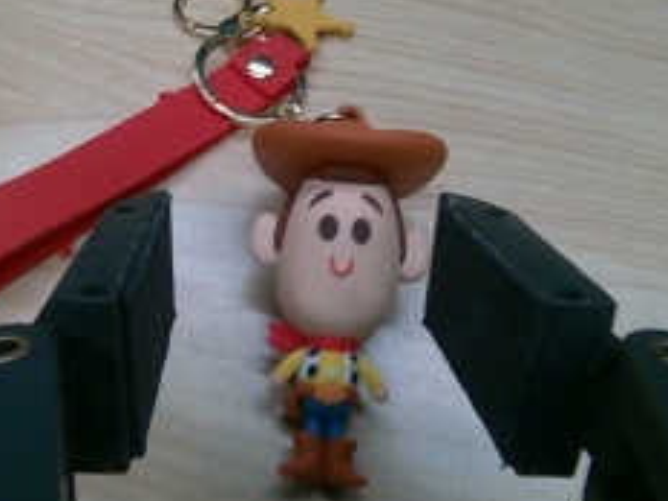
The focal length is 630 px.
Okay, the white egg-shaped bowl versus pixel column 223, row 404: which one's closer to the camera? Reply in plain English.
I'd need a view that shows the white egg-shaped bowl, and this one doesn't.
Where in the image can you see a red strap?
column 61, row 191
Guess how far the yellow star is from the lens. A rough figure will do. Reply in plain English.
About 7 inches from the camera.
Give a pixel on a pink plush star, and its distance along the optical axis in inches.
I can't see the pink plush star here.
